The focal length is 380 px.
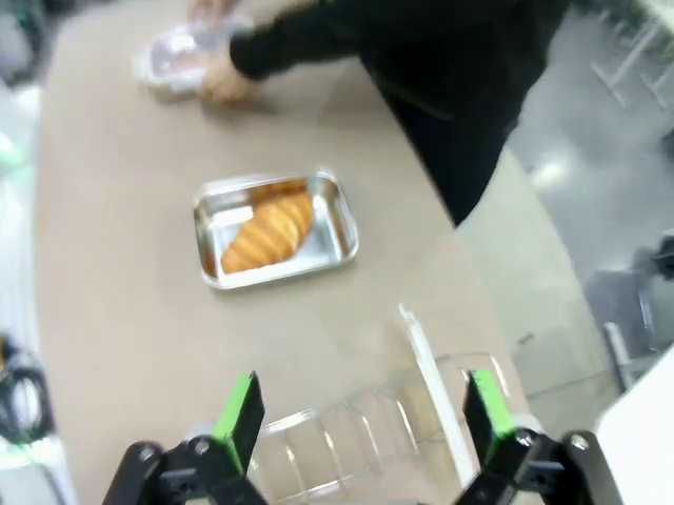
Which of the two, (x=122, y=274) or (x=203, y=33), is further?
(x=203, y=33)

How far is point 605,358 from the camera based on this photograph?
4.608ft

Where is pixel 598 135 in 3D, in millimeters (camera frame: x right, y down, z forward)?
(1659, -803, 1944)

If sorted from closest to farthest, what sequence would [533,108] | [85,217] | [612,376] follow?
1. [85,217]
2. [612,376]
3. [533,108]

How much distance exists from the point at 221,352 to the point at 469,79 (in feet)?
1.693

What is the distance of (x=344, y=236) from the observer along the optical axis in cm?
48.8

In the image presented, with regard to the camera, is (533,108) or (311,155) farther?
(533,108)

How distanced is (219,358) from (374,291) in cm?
20.4

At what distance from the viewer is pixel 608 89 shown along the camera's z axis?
7.216 feet

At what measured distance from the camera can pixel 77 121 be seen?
52.3 centimetres

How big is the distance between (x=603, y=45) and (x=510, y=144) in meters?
2.231

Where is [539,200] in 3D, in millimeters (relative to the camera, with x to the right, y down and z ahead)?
(978, -295, 1663)

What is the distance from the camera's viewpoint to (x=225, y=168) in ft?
1.692

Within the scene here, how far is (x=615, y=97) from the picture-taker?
7.213 ft

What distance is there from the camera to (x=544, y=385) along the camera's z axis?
1.326 meters

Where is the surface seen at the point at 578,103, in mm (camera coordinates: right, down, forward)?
(1600, -1048, 2038)

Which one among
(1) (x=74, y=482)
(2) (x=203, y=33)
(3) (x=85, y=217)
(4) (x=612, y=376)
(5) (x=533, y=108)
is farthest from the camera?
(5) (x=533, y=108)

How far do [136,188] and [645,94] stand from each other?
12.275 ft

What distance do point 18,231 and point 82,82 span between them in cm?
31.9

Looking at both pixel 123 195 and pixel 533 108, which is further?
pixel 533 108

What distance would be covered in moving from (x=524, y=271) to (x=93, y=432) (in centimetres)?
158.2

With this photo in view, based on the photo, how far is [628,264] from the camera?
1608 mm

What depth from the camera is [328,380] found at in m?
0.427
